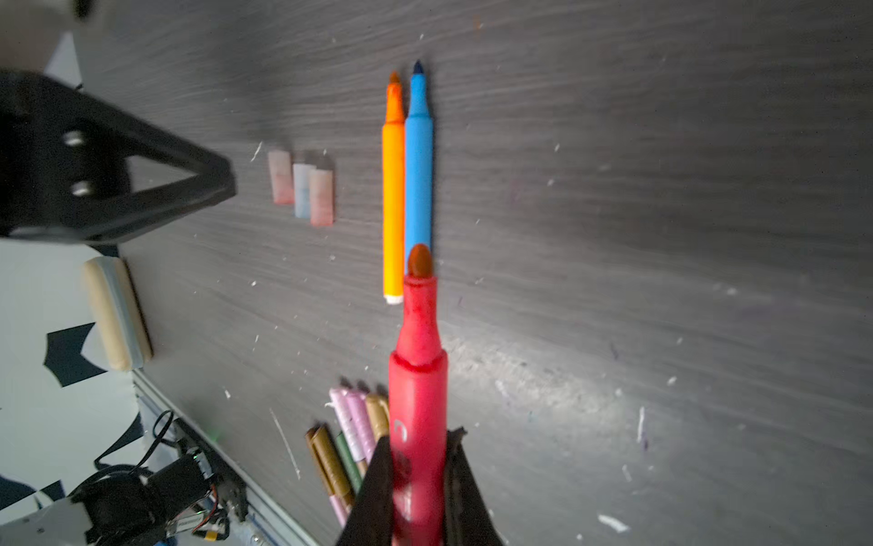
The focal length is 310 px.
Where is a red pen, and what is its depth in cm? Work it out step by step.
Pixel: (419, 359)
Opposite edges: (389, 394), (447, 394)
Size in the image = 447 - 389 = 58 px
Actual size ~ 1.4 cm
Depth = focal length * actual size / size in the image = 310 * 1.4 / 58 = 7.5 cm
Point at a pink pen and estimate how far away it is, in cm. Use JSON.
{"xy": [356, 399], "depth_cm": 23.5}
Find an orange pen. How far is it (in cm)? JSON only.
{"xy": [392, 129], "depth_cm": 16.7}
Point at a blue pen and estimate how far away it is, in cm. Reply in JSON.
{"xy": [419, 123], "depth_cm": 15.9}
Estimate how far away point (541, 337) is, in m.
0.16
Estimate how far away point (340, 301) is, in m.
0.24
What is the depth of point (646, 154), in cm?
12.2
